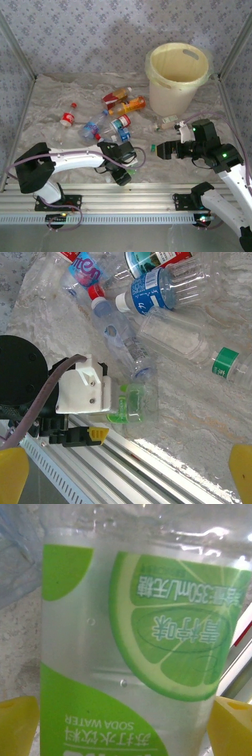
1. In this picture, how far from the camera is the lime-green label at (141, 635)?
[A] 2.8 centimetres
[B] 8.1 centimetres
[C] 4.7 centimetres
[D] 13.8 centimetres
[C]
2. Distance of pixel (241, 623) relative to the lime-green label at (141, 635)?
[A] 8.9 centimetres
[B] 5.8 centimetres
[A]
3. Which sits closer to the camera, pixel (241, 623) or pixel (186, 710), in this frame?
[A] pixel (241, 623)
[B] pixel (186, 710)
[B]
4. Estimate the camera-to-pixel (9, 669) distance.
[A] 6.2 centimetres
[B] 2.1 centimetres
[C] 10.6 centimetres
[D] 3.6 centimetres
[C]
